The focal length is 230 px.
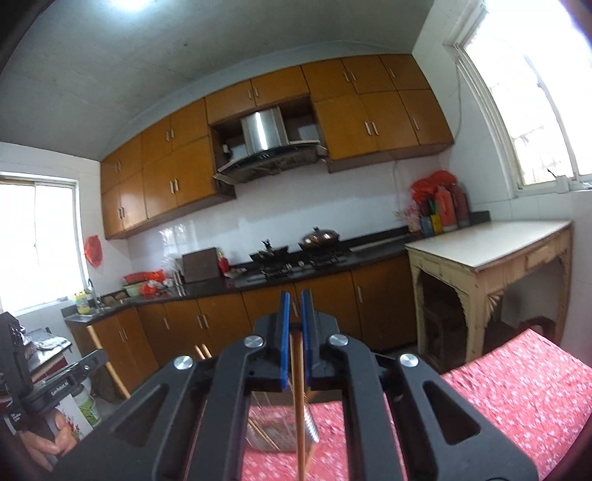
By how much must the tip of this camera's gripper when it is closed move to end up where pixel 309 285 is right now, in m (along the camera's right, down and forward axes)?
(0.087, 0.239, 1.275)

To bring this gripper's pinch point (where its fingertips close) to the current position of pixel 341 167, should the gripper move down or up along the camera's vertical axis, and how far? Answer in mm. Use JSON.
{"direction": "up", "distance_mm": 631}

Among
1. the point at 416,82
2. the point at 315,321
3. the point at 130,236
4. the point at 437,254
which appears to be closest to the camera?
the point at 315,321

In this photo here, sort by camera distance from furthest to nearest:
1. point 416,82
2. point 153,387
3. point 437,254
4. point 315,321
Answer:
point 416,82 → point 437,254 → point 315,321 → point 153,387

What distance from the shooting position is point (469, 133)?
115.9 cm

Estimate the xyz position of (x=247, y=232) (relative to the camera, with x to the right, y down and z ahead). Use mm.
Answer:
(-426, -79, 2005)

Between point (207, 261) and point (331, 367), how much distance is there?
2116 mm

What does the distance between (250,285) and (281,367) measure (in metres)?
1.430

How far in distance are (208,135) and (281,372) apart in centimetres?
194.2

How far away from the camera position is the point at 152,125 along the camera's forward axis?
169.9cm

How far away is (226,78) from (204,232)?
1.481m

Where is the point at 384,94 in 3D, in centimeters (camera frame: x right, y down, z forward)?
(70.8, -116.2, 143.1)

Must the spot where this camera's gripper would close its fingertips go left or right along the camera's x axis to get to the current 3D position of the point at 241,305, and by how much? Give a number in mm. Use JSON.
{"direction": "left", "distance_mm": 363}

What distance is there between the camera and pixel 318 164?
6.214ft

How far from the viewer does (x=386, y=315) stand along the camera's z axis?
135.6 cm

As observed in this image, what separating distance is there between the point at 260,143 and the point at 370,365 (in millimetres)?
1779

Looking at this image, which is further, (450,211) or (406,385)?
(450,211)

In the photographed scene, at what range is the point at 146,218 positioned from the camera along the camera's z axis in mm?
1755

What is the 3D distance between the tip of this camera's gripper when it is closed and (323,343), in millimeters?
50

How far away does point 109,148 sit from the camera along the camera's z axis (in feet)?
5.975

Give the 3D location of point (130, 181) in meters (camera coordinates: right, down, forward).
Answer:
(-1.636, -0.597, 1.764)

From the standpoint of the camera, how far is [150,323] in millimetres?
1601

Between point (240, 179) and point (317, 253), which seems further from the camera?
point (240, 179)

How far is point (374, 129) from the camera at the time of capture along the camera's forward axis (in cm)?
146.6

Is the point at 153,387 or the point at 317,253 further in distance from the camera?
the point at 317,253

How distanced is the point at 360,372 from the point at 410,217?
6.352ft

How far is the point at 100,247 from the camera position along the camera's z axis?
68.00 inches
